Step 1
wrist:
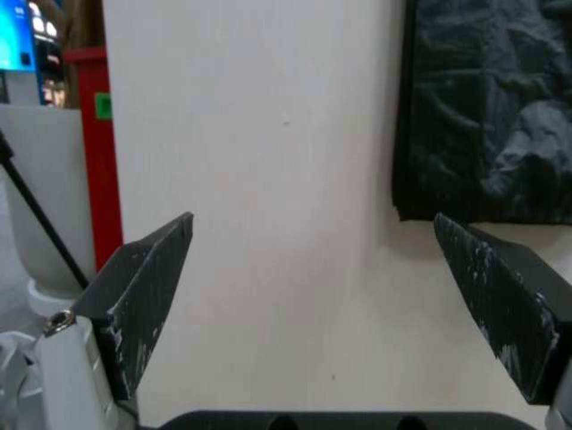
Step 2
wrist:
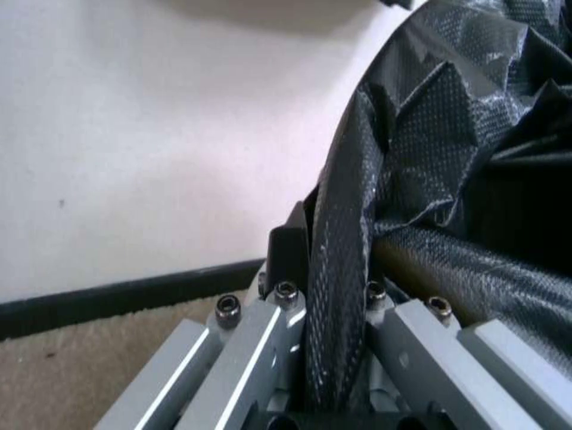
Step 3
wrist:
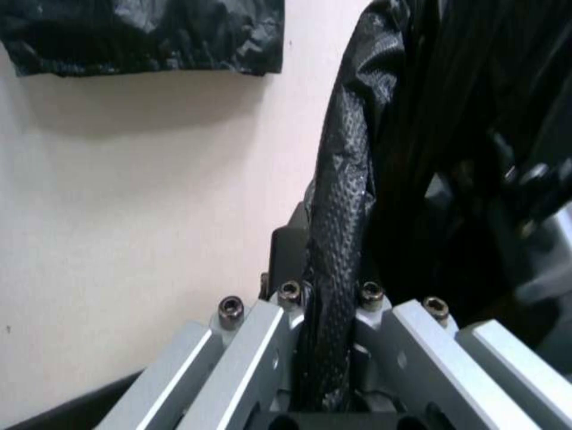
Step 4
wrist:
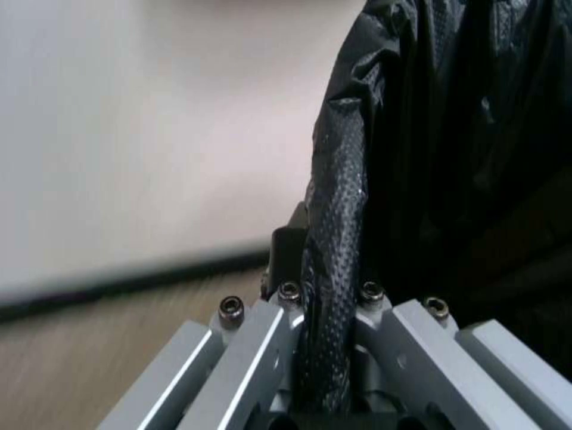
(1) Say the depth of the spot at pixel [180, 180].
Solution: roughly 44.8cm
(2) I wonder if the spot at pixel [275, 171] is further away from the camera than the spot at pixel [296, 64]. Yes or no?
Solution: yes
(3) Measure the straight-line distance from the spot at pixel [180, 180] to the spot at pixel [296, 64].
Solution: roughly 21.6cm
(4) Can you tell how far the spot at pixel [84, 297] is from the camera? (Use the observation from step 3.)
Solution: roughly 41.2cm
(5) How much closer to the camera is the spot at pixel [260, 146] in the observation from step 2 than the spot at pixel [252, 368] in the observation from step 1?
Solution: 11.1cm
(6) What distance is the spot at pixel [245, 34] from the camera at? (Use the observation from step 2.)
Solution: roughly 32.9cm
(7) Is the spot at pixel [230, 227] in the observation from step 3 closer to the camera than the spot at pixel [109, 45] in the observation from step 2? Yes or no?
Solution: no
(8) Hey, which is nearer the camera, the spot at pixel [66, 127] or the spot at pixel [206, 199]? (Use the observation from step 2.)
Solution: the spot at pixel [66, 127]
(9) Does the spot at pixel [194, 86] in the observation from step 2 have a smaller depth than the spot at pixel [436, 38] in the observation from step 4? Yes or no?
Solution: no
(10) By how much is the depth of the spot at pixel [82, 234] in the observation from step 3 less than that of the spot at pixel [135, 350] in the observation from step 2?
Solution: 6.6cm
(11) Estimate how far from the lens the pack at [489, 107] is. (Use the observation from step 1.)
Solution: roughly 35.5cm
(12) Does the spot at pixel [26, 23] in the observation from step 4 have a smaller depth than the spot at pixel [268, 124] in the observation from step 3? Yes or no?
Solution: yes
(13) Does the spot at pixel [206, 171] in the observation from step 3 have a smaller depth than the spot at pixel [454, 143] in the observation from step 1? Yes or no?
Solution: no
